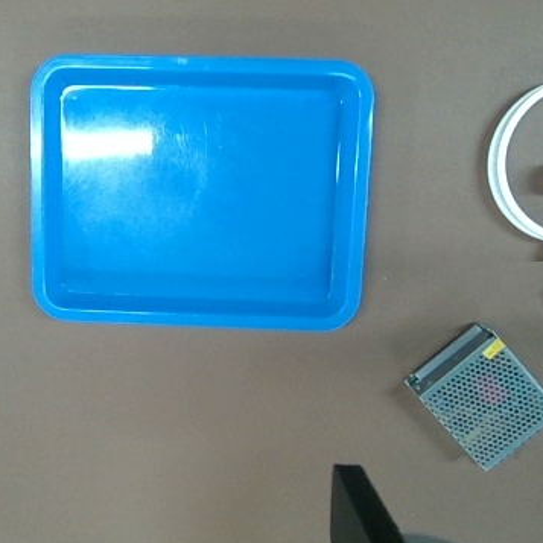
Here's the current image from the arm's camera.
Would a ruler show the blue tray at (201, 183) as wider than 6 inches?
Yes.
